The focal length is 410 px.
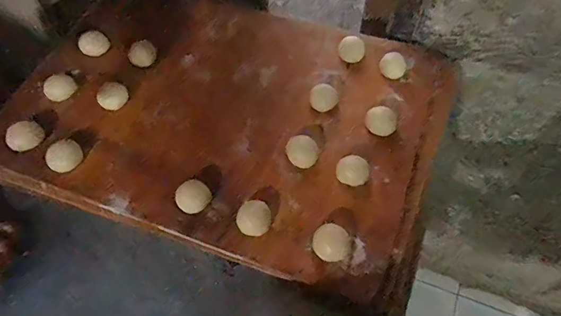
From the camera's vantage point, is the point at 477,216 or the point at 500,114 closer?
the point at 500,114

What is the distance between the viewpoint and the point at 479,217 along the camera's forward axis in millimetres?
1127

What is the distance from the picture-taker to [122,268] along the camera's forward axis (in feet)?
1.74

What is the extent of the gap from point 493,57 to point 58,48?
0.74 meters

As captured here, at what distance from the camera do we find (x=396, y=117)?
0.61 metres

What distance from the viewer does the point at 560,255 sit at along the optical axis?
110.3 cm

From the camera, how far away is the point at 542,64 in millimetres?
693

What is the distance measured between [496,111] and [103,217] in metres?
0.73

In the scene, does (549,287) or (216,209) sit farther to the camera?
(549,287)

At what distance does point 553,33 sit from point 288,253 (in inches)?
21.07

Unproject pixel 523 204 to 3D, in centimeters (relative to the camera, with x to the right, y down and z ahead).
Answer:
(59.4, 11.5, 100.4)

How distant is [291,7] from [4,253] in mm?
675

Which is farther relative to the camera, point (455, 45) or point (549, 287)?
point (549, 287)

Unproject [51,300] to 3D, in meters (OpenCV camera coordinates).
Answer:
(-0.284, 0.177, 0.508)

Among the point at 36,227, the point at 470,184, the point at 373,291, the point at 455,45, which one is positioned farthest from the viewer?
the point at 470,184

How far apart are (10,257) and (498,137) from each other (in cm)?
88.7

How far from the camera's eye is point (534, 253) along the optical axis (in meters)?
1.15

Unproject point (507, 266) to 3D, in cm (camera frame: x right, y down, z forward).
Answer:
(73.2, 35.1, 132.1)

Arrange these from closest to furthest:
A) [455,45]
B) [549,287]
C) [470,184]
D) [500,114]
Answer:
[455,45]
[500,114]
[470,184]
[549,287]

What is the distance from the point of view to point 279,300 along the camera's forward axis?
1.649 feet

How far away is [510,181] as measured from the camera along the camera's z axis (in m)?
0.95

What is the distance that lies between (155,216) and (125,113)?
0.19m

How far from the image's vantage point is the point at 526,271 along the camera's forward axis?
4.267 ft
